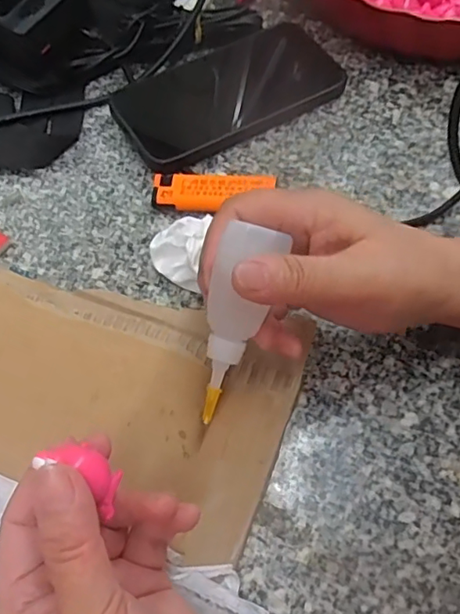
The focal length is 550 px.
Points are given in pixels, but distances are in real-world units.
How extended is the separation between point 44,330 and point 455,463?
0.234m

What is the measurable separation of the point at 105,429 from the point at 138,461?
0.083 ft

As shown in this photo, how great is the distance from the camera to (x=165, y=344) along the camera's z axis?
1.031 feet

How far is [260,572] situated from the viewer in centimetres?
26.4

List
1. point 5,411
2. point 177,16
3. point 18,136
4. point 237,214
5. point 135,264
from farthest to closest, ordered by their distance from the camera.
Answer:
point 177,16 → point 18,136 → point 135,264 → point 5,411 → point 237,214

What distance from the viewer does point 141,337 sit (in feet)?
1.035

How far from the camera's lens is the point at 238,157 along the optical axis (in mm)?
401

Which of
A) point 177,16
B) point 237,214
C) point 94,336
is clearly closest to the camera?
point 237,214

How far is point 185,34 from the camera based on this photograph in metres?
0.435

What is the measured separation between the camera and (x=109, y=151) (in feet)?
1.322

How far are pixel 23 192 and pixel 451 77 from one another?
12.83 inches

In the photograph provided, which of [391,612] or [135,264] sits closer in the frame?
[391,612]

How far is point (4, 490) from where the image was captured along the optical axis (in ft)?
0.813

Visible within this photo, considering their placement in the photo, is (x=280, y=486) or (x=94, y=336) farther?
(x=94, y=336)

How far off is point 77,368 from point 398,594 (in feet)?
0.644

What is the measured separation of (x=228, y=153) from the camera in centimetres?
40.4

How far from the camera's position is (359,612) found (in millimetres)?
258

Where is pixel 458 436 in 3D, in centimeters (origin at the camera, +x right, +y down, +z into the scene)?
(11.8, 6.9, 30.3)

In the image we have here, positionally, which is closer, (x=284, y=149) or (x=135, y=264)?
(x=135, y=264)

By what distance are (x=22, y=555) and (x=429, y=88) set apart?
1.363 feet

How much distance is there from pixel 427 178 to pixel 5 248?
285 millimetres

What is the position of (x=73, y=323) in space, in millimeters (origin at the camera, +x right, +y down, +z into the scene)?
(-93, 10, 318)

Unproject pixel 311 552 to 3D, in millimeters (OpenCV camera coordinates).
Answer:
(39, 120, 270)
